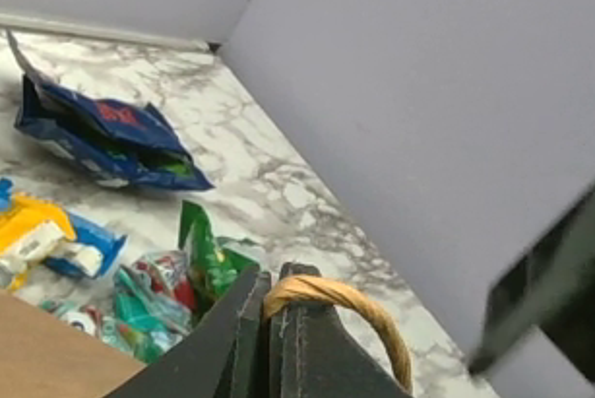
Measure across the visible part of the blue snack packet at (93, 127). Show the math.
Actual span ≈ 19.5 cm
Endpoints: (21, 91), (209, 186)
Span in pixels = √((209 − 21)² + (186 − 91)²) = 211 px
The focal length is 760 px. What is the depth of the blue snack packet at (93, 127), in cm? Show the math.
Distance = focal length × actual span ÷ span in pixels = 760 × 19.5 ÷ 211 = 70.2 cm
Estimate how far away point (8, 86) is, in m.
0.749
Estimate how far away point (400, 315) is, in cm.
87.6
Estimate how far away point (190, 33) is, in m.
1.080
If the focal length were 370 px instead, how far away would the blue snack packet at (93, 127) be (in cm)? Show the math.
Distance = focal length × actual span ÷ span in pixels = 370 × 19.5 ÷ 211 = 34.2 cm
